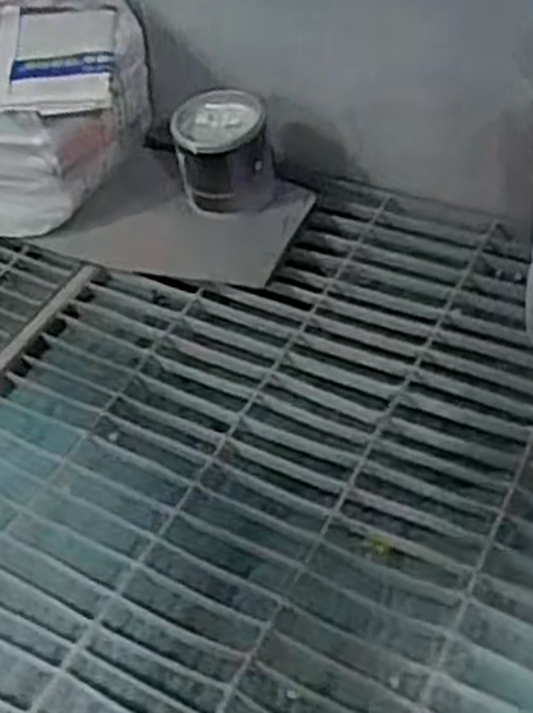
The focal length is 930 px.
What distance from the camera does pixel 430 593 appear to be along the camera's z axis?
1.116 metres

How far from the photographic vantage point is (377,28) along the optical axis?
1337 millimetres

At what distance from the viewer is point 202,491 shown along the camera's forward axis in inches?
48.39

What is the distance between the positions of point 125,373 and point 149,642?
0.397 metres

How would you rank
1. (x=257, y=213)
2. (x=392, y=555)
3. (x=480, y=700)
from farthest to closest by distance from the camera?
1. (x=257, y=213)
2. (x=392, y=555)
3. (x=480, y=700)

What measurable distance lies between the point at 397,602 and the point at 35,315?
2.242 ft

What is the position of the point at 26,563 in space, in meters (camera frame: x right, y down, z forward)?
(-0.300, 0.257, 1.177)

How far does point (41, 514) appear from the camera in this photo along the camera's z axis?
3.988 ft

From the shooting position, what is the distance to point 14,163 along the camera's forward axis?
4.630 ft

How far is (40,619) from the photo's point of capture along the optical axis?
1.138 meters

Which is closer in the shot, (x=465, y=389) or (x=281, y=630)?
(x=281, y=630)

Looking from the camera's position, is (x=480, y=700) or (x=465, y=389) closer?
(x=480, y=700)

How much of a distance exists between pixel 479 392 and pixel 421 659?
0.382 metres

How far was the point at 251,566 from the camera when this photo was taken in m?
1.167

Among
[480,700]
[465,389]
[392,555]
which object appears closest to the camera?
[480,700]

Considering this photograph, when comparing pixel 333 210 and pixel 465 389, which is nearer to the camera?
pixel 465 389

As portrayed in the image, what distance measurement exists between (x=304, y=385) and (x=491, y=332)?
283mm

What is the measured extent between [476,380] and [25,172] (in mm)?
748

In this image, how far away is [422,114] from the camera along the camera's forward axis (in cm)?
141.1

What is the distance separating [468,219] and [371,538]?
0.560m

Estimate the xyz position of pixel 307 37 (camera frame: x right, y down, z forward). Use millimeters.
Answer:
(63, -483, 1377)

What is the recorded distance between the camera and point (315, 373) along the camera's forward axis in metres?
1.348

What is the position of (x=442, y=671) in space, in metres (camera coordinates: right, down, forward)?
(0.193, 0.343, 1.062)
